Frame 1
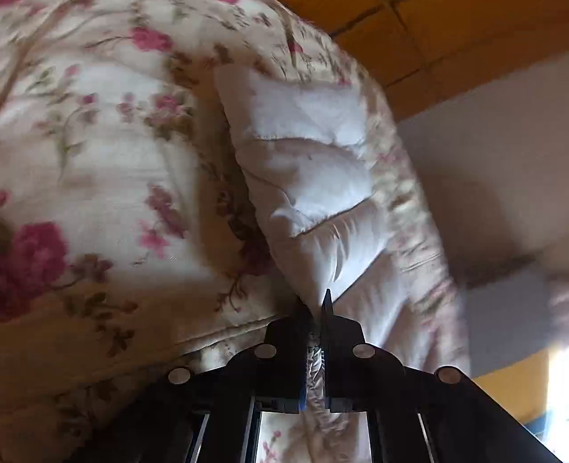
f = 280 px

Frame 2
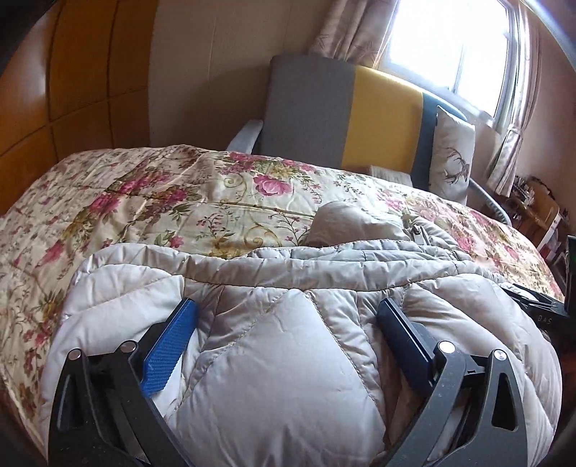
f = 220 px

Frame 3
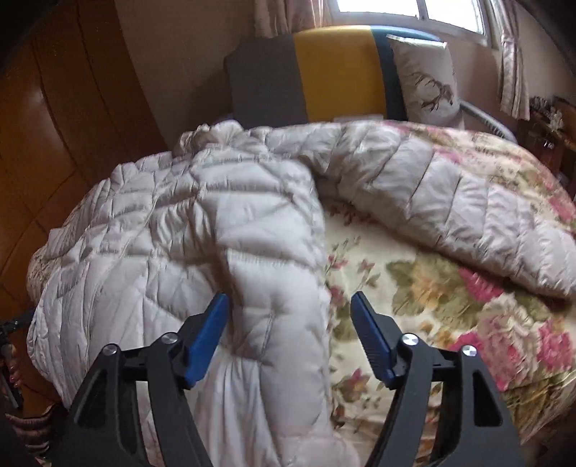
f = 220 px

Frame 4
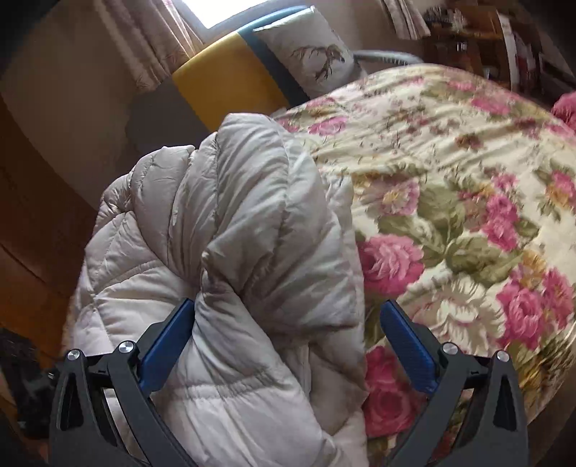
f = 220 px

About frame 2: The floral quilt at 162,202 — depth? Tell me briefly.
The depth of the floral quilt at 162,202 is 27.1 centimetres.
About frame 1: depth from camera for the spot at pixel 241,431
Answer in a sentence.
The spot at pixel 241,431 has a depth from the camera of 5.1 centimetres.
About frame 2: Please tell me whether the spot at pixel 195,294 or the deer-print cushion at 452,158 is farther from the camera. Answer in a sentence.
Of the spot at pixel 195,294 and the deer-print cushion at 452,158, the one sitting further away is the deer-print cushion at 452,158.
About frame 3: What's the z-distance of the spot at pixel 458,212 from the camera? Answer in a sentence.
The image puts the spot at pixel 458,212 at a depth of 15.7 centimetres.
